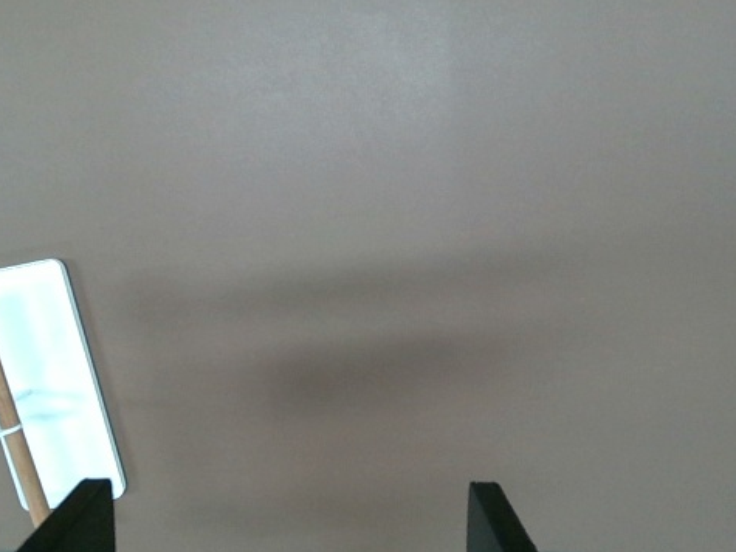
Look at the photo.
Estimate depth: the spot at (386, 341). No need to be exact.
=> around 55 cm
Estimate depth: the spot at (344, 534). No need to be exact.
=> around 59 cm
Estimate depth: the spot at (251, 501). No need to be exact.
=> around 58 cm
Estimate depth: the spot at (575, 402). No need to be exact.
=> around 56 cm
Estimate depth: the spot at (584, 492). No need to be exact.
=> around 58 cm
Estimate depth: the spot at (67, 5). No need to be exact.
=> around 48 cm
